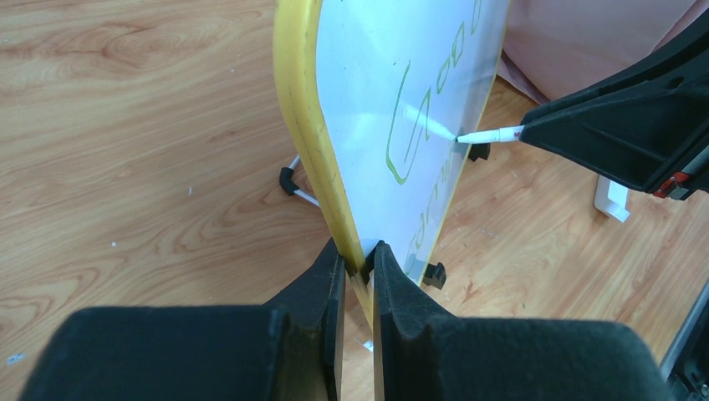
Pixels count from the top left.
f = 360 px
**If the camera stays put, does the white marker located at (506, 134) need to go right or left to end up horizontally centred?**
left

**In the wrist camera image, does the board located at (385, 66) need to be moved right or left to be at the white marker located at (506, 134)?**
right

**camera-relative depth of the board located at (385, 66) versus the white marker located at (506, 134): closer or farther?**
closer

